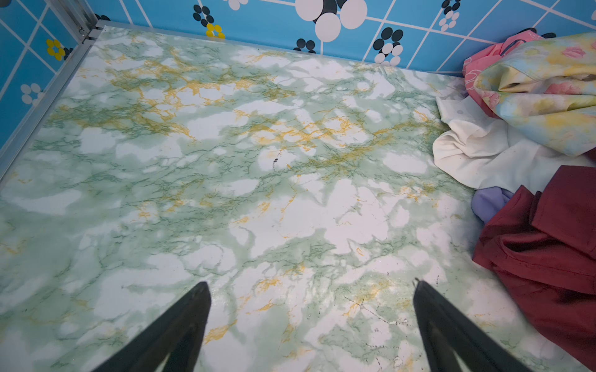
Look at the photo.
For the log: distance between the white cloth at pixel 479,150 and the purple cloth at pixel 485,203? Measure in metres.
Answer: 0.103
